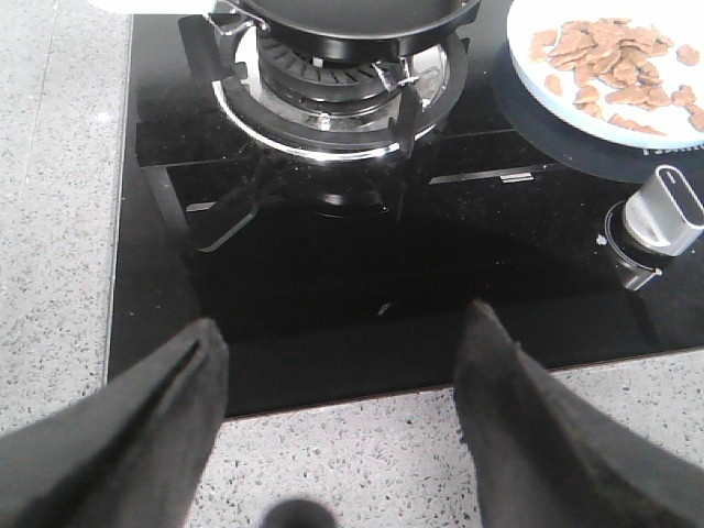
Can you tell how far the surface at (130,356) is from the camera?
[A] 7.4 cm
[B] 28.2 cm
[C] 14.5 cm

[B]

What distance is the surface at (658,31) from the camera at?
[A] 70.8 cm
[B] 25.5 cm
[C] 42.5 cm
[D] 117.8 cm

[C]

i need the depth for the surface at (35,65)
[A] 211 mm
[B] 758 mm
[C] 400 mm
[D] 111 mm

[C]

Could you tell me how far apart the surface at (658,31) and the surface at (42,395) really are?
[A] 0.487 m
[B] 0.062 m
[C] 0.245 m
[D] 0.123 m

[A]

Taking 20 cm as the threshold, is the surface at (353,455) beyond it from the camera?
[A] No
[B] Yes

[B]

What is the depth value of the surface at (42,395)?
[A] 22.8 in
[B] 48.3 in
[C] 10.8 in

[C]

